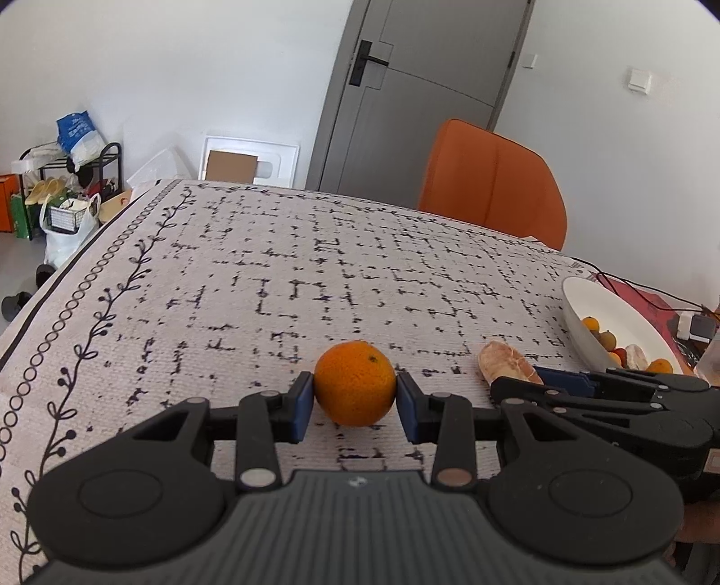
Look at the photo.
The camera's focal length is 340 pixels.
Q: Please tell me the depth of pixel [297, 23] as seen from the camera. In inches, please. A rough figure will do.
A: Approx. 44 inches.
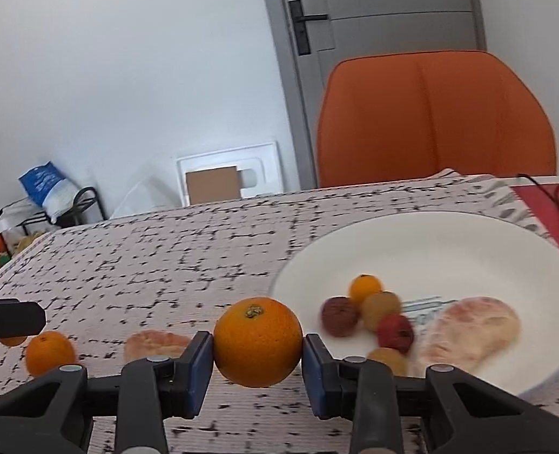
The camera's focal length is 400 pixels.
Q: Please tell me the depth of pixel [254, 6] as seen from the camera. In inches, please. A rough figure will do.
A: Approx. 59 inches.
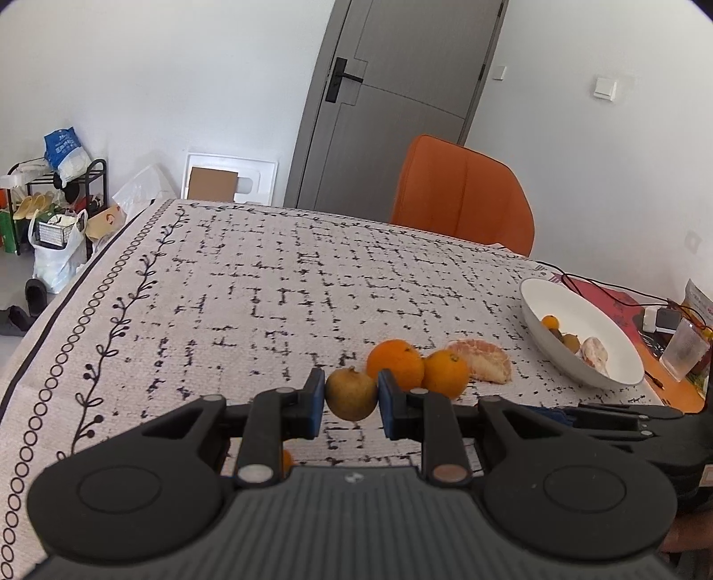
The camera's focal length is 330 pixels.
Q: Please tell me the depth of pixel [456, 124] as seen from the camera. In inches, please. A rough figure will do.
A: Approx. 63 inches.
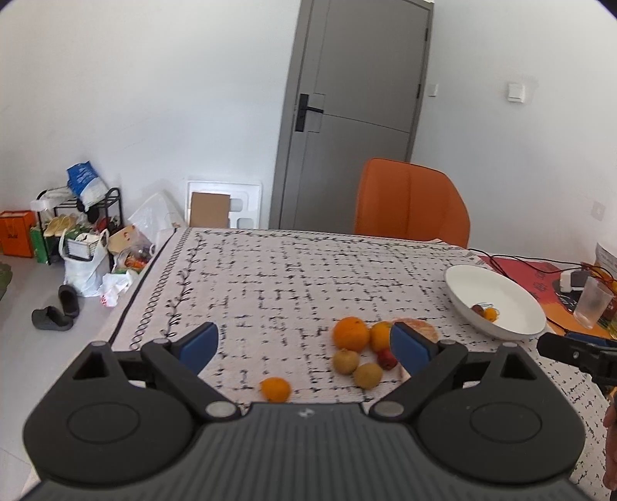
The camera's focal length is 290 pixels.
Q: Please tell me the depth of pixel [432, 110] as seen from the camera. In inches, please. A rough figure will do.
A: Approx. 60 inches.
